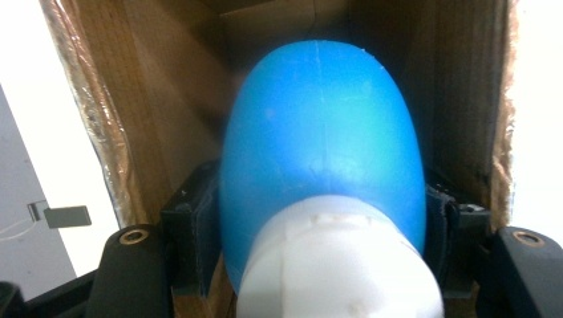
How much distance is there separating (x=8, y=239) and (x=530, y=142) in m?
0.512

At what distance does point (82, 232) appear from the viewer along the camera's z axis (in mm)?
290

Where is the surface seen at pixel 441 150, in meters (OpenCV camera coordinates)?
(0.044, -0.003, 0.079)

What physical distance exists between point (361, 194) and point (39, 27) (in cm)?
30.3

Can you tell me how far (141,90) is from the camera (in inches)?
3.44

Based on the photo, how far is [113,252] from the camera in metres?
0.061

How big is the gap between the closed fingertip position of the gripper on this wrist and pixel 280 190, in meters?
0.047

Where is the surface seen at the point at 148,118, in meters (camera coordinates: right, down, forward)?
(-0.042, -0.013, 0.089)

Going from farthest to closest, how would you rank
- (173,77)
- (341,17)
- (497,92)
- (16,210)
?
(16,210)
(341,17)
(173,77)
(497,92)

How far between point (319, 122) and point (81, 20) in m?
0.060

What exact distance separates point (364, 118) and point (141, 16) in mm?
78

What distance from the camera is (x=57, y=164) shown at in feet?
0.891

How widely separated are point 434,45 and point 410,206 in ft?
0.178

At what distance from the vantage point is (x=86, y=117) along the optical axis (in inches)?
2.70

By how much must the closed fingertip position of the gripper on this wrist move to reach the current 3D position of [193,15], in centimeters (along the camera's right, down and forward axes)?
(-5.4, -8.0, 3.0)

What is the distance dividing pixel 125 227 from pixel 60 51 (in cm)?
4.3

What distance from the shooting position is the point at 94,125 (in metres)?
0.070

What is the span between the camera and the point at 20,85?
253 mm

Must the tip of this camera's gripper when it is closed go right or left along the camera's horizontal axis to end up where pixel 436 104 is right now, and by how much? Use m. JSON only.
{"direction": "right", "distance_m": 0.033}

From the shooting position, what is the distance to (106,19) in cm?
7.5

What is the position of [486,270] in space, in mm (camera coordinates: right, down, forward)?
(46, 25, 65)

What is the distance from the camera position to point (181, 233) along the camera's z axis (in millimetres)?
69

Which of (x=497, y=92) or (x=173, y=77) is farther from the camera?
(x=173, y=77)

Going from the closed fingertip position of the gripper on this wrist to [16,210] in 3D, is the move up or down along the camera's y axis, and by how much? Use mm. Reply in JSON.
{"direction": "down", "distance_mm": 46}

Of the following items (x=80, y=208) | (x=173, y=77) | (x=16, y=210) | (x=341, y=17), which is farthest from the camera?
(x=16, y=210)

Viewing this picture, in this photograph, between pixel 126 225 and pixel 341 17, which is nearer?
pixel 126 225

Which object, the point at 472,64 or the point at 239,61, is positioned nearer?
the point at 472,64
